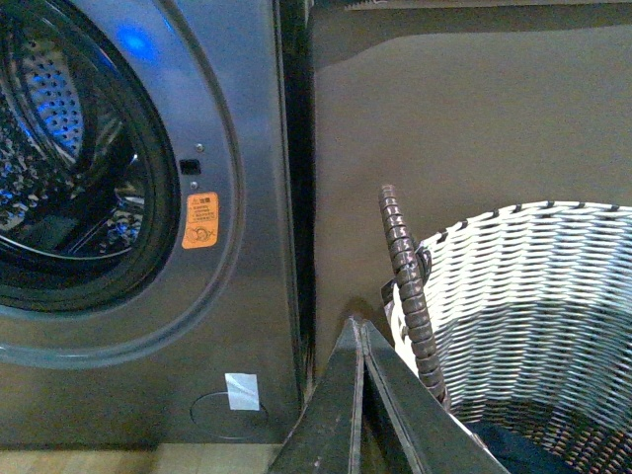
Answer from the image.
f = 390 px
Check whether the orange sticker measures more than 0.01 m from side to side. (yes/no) Yes.
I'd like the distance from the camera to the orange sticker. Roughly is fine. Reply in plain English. 0.39 m, roughly.
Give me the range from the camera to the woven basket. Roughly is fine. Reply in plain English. 0.43 m.
